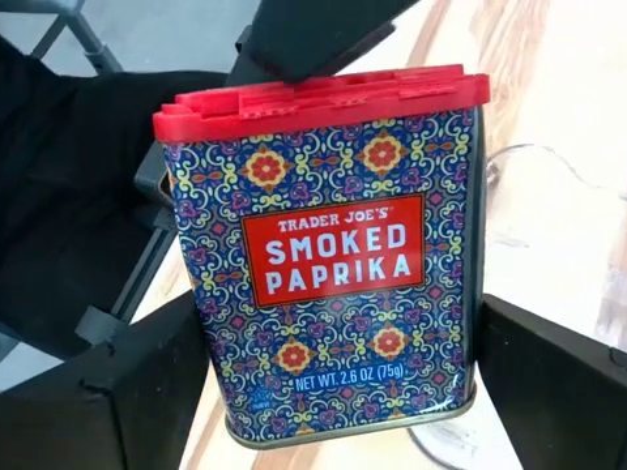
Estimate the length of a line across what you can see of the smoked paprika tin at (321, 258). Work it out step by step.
Actual span ≈ 6.1 cm
Edges: (190, 275), (482, 239)
Span in pixels = √((482 − 190)² + (275 − 239)²) = 294 px
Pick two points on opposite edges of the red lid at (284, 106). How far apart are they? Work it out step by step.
Actual span ≈ 6.1 cm
Edges: (155, 121), (487, 83)
Span in pixels = √((487 − 155)² + (121 − 83)²) = 334 px
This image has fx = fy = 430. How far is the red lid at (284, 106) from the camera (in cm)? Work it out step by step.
Distance = focal length × actual span / span in pixels = 430 × 6.1 / 334 = 7.9 cm
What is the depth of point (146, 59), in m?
1.654
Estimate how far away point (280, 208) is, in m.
0.082
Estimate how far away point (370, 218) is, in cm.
8.4
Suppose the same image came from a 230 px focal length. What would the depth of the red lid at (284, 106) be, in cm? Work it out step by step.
Distance = focal length × actual span / span in pixels = 230 × 6.1 / 334 = 4.2 cm
